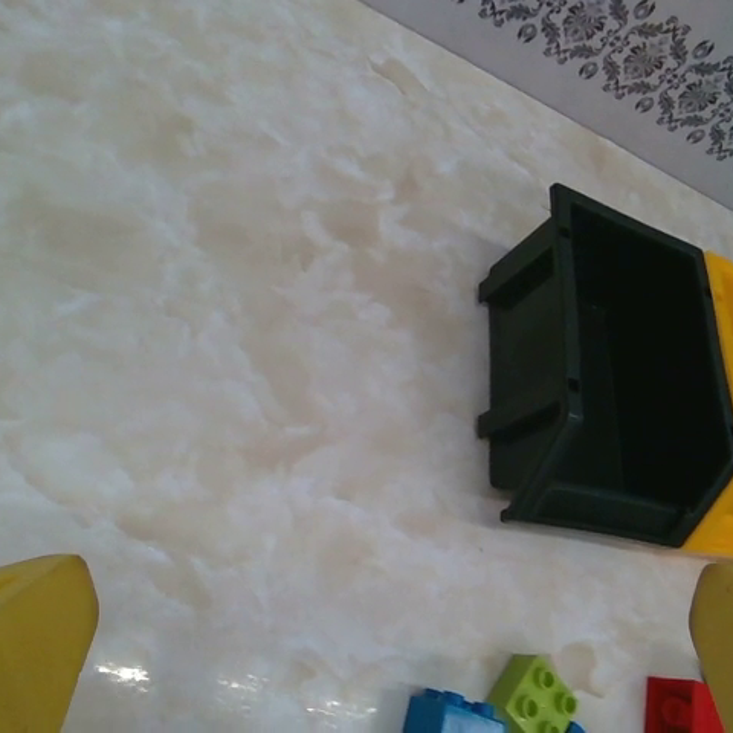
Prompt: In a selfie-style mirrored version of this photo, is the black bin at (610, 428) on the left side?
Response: yes

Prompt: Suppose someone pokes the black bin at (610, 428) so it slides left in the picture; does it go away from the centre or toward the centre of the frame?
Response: toward the centre

